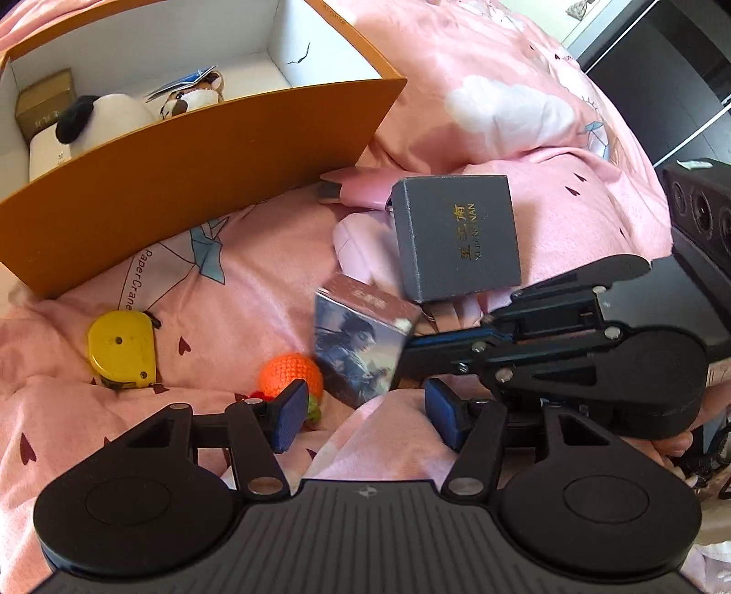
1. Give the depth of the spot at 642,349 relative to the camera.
Roughly 10.1 centimetres.
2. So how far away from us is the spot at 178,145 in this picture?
Somewhere near 14.6 centimetres.
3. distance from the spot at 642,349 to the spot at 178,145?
approx 23.7 centimetres
